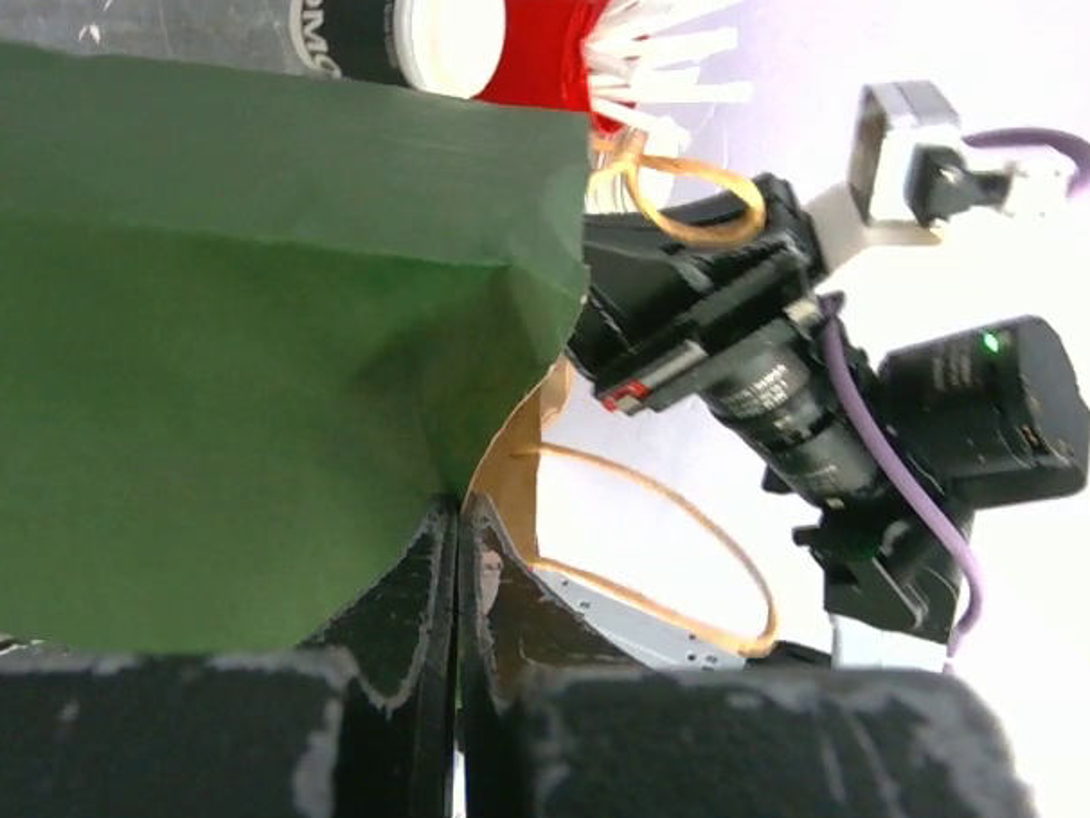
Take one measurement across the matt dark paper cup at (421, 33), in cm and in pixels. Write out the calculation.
Actual size: about 13.5 cm
Opposite edges: (292, 33), (504, 33)
Size in the image = 504 - 292 = 212 px
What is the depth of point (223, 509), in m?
0.16
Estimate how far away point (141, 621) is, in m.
0.17
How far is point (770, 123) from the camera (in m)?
0.81
